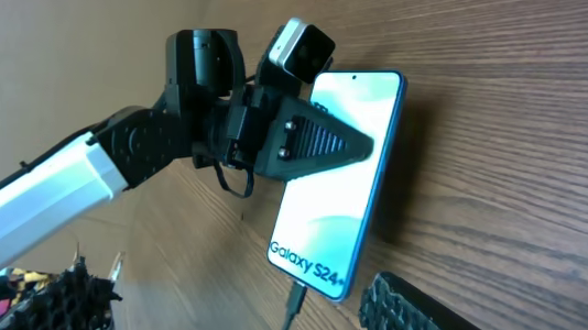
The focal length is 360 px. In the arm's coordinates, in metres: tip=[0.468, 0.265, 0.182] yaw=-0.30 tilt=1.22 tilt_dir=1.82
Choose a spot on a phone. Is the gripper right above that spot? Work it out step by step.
Phone: pixel (328, 198)
Spot straight below the gripper: (533, 322)
Gap right in the picture: about -0.075 m
Gap up in the picture: about 0.080 m
Picture right, in the arm's axes = (cos(yaw), sin(yaw)) = (cos(-0.30), sin(-0.30)) = (0.955, -0.296)
Picture up, in the arm's axes = (-sin(yaw), cos(yaw)) = (0.296, 0.955)
Move = gap right * picture right + gap up * picture up = -0.075 * (0.955, -0.296) + 0.080 * (0.296, 0.955) = (-0.048, 0.099) m
Goal = tip + move = (0.468, 0.265) + (-0.048, 0.099) = (0.420, 0.364) m
Length of the move = sqrt((-0.048)^2 + 0.099^2) = 0.110 m
Lined up (within 0.02 m)? 0.110 >= 0.02, so no
